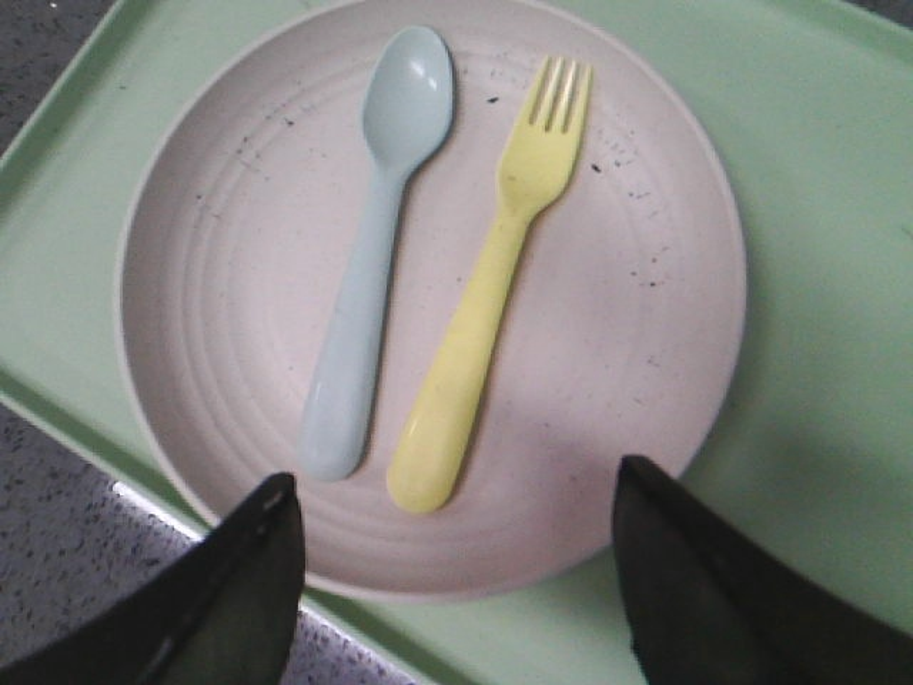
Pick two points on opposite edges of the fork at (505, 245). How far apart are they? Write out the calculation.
Actual span ≈ 16.5 cm
Opposite edges: (406, 510), (575, 62)
Apparent span = √((575 - 406)² + (510 - 62)²) = 479 px
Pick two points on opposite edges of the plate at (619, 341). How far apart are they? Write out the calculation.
Actual span ≈ 19.4 cm
Opposite edges: (120, 300), (743, 300)
Apparent span = 743 - 120 = 623 px
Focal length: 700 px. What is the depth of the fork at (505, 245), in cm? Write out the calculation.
Distance = focal length × actual span / apparent span = 700 × 16.5 / 479 = 24.1 cm
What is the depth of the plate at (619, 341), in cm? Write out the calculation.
Distance = focal length × actual span / apparent span = 700 × 19.4 / 623 = 21.8 cm
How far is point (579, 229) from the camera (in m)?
0.24
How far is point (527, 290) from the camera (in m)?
0.24
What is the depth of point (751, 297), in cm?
23.9
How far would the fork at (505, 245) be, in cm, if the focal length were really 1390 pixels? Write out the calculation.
Distance = focal length × actual span / apparent span = 1390 × 16.5 / 479 = 47.9 cm
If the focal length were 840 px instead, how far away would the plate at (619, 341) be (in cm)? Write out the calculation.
Distance = focal length × actual span / apparent span = 840 × 19.4 / 623 = 26.2 cm
